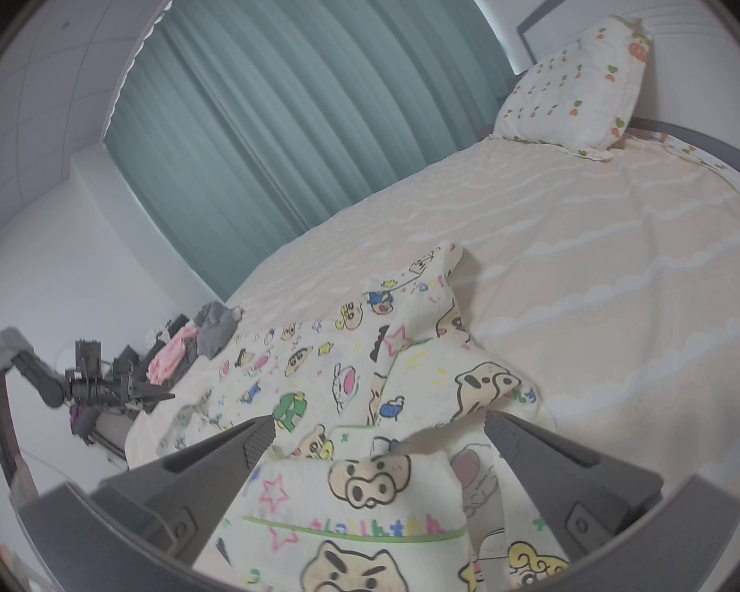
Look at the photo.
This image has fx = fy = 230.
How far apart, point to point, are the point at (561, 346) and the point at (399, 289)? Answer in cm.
approximately 20 cm

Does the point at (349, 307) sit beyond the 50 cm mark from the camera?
no

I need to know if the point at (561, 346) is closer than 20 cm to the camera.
yes

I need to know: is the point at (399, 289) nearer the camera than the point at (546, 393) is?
no

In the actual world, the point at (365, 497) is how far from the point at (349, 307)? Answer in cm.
approximately 21 cm

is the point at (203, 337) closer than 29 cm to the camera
no

